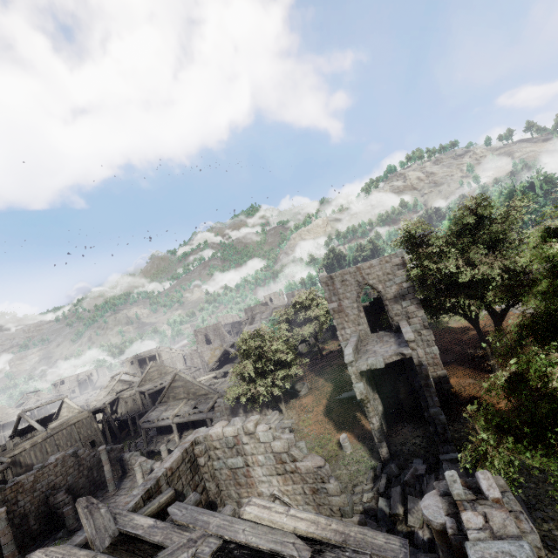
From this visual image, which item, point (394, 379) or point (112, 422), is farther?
point (112, 422)

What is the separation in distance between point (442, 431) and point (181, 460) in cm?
1234

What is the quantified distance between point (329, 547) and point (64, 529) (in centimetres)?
2461

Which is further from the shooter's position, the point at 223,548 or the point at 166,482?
the point at 166,482

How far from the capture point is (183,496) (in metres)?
10.4

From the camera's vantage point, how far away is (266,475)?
11.1 m

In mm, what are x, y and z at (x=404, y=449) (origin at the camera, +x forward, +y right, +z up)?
(15992, 7171, -9770)

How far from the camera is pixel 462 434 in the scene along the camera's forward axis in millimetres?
15289

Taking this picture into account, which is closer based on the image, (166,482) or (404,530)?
(166,482)

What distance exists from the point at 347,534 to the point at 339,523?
351 mm

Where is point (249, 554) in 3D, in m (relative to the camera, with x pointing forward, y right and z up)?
(6.56, -0.69, -6.49)

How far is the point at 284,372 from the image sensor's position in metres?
23.2

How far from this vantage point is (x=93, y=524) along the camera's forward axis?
7574mm

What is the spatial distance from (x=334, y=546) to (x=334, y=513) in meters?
4.36

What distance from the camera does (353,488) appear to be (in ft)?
46.8

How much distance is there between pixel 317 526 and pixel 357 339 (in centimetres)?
1194

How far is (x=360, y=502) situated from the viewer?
43.1 feet

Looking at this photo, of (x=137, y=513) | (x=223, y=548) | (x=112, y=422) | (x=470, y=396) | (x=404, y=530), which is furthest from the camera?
(x=112, y=422)

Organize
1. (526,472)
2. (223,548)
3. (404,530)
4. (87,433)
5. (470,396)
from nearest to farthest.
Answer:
1. (223,548)
2. (404,530)
3. (526,472)
4. (470,396)
5. (87,433)

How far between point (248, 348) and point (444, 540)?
17029 millimetres

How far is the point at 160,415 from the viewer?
1140 inches

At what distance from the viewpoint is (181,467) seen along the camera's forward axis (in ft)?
35.4

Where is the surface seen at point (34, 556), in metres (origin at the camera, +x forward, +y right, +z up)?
(6.91, -6.06, -6.88)
